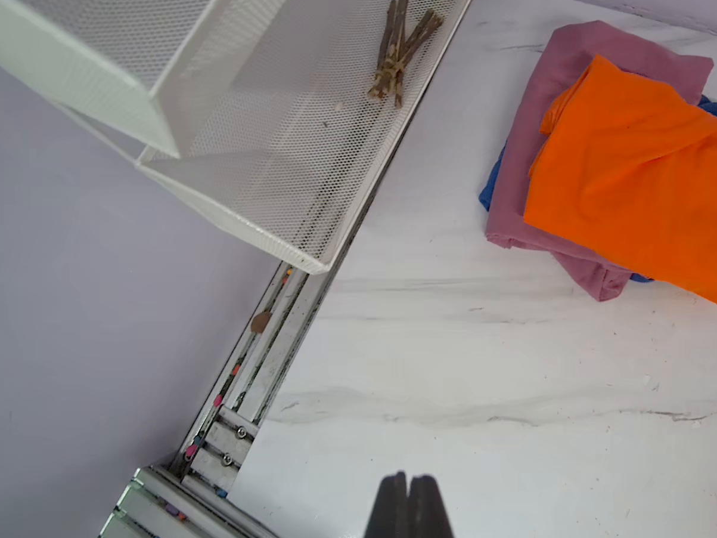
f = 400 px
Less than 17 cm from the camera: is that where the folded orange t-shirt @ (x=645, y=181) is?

no

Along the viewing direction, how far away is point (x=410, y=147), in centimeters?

About 50.6 cm.

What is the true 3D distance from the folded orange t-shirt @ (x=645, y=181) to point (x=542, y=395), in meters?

Approximately 0.218 m.

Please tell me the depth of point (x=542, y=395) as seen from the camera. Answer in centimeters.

38.6 cm, roughly.

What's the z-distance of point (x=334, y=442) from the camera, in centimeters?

The depth is 42.8 cm.

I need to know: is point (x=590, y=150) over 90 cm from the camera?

no

